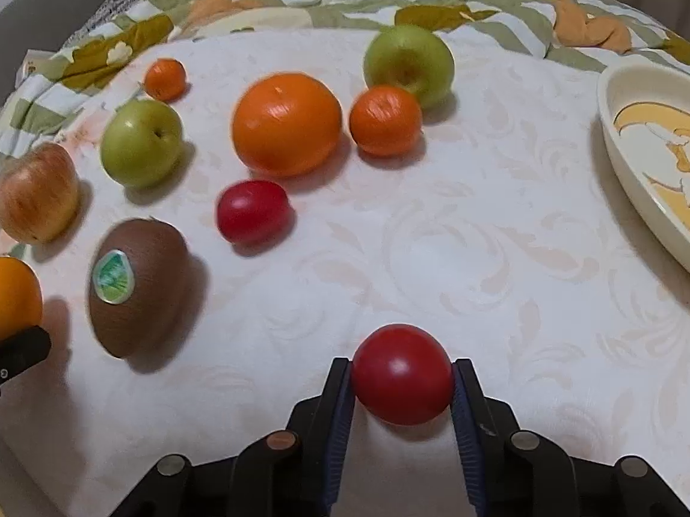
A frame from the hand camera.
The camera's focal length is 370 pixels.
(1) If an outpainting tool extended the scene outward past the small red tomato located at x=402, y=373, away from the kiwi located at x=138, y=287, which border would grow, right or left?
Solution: right
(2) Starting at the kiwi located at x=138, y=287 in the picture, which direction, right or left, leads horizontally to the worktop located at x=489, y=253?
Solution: right
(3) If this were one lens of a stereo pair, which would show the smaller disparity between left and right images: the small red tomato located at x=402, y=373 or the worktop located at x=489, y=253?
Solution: the worktop
